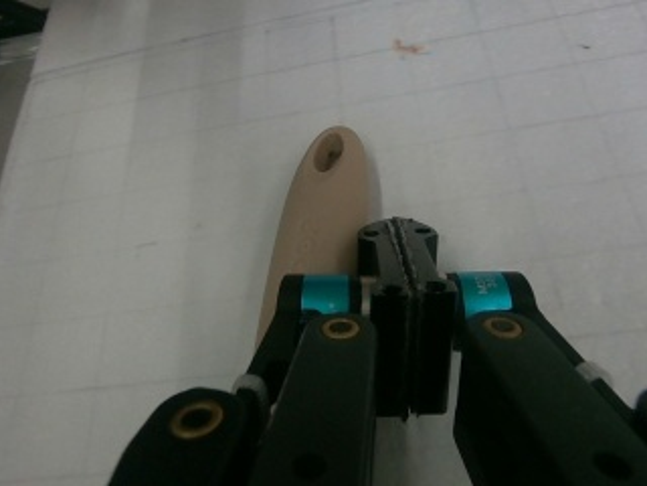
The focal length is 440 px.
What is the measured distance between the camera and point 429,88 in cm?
13.3

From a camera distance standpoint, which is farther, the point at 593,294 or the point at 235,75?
the point at 235,75

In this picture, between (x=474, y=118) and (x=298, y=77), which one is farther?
(x=298, y=77)

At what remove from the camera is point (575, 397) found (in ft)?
0.169

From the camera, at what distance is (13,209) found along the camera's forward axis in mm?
151

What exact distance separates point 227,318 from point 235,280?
0.011 meters

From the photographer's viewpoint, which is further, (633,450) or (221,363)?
(221,363)

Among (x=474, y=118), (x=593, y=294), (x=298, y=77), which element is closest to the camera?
(x=593, y=294)

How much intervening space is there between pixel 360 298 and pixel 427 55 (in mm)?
98

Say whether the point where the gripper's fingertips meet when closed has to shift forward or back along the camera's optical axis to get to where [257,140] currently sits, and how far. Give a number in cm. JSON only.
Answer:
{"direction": "forward", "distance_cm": 2.8}

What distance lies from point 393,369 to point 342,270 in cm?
2.5

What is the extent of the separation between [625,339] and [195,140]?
0.132 m

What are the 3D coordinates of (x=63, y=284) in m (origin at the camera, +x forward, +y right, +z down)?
(0.134, -0.077, 0.012)

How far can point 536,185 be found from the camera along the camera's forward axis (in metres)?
0.113

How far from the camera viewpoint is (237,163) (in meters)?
0.138

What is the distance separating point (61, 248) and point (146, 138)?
0.144ft

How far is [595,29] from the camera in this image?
0.422 ft

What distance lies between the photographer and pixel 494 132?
122 mm

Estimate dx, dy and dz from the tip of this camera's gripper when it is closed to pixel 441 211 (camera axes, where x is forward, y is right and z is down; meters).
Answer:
(0.004, 0.017, -0.015)

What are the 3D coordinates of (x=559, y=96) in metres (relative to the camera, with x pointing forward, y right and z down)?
(0.122, 0.068, -0.042)

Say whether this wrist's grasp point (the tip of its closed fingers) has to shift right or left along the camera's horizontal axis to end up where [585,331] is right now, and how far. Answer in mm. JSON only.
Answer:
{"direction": "right", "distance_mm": 45}

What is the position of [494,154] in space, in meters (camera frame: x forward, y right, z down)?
(0.119, 0.047, -0.024)

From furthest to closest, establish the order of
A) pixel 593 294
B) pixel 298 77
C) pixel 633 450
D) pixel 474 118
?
pixel 298 77 → pixel 474 118 → pixel 593 294 → pixel 633 450

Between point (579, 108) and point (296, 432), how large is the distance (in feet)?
0.390

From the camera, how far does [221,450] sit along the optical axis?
49 mm

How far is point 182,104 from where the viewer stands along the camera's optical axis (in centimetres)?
15.3

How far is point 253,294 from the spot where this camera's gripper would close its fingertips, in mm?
35
